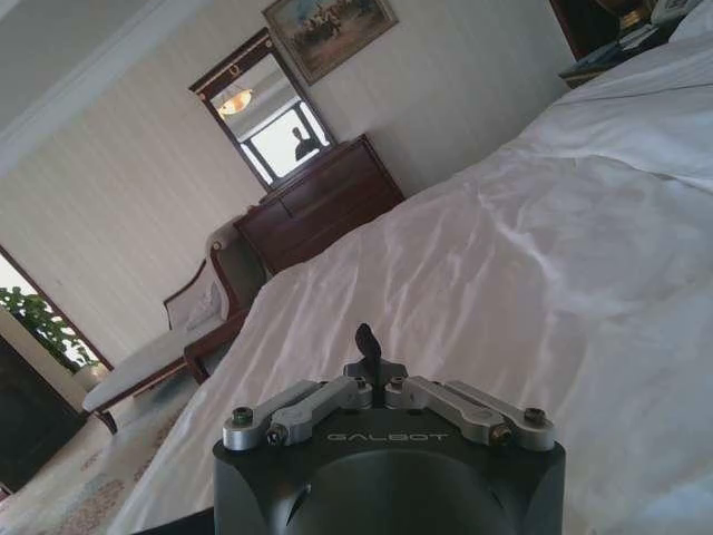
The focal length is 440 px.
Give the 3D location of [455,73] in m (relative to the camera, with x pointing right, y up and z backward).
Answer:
(0.773, 1.486, -3.255)

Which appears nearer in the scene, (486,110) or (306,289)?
(306,289)

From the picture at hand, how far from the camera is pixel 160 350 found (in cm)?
345.8

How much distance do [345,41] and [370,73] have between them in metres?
0.282

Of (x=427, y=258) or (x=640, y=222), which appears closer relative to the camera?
(x=640, y=222)

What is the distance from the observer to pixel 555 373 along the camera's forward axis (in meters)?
0.488

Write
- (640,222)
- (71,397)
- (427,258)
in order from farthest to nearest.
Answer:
(71,397) > (427,258) > (640,222)

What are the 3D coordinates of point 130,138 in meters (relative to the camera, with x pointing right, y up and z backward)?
(-1.796, 1.079, -3.530)

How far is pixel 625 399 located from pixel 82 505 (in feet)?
10.781

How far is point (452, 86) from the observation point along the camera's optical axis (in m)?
3.286

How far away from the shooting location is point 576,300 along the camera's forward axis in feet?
1.863

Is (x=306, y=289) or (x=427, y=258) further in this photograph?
(x=306, y=289)

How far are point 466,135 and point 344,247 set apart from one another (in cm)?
230.6

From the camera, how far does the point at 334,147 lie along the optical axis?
3.374 metres

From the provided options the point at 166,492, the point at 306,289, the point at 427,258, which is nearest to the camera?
the point at 166,492

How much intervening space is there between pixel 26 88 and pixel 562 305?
12.935 ft

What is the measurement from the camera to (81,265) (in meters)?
3.912

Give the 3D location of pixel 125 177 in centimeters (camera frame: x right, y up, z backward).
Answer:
(-189.6, 78.4, -363.8)

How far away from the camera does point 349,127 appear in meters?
3.431

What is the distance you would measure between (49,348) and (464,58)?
5.071m

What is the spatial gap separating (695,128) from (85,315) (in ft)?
15.118

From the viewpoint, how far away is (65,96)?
341.4 cm

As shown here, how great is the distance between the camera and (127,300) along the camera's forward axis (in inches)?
157.85
